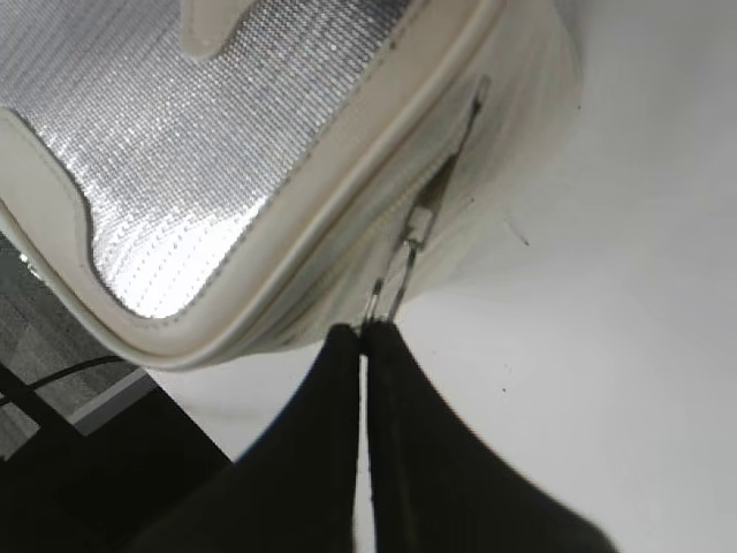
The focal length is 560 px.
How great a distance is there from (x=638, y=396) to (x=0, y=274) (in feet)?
5.293

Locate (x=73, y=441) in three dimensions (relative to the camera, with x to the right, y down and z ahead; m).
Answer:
(-0.193, 0.121, 0.370)

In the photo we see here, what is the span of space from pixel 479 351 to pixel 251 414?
13.3 centimetres

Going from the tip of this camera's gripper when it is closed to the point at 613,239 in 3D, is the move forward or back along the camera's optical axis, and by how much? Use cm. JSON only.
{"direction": "forward", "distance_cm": 10.0}

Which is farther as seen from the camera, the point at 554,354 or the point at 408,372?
the point at 554,354

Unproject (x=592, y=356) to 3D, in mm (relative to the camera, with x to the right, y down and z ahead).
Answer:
(89, 41, 229)

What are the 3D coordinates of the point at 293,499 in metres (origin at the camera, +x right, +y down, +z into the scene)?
(-0.009, 0.027, 0.064)

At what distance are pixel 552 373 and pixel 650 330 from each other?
42 millimetres

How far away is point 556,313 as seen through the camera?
233 mm

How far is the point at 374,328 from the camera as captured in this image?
0.115 metres

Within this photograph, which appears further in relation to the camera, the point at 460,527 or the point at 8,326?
the point at 8,326

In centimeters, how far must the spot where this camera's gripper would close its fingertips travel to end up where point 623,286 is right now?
14.2

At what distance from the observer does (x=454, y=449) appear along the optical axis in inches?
2.95

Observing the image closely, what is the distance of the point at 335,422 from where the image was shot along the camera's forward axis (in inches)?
3.25

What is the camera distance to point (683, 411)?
217 millimetres

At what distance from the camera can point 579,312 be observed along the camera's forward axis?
229 millimetres

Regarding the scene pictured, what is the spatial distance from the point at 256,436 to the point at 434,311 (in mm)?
127

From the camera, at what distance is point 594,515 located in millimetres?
234

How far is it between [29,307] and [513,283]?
1.489 meters

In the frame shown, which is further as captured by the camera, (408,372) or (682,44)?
(682,44)

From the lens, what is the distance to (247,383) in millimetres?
306

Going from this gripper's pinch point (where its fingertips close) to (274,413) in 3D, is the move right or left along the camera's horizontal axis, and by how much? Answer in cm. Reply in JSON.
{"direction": "left", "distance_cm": 5.0}

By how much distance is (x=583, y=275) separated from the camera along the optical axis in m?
0.227

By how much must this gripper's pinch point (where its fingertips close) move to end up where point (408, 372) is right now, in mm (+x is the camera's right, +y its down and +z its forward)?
(8, -5, -25)

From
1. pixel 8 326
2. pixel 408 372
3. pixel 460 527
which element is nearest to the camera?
pixel 460 527

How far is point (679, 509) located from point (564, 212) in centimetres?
12.3

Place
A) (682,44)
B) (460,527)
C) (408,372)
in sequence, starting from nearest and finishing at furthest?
(460,527) < (408,372) < (682,44)
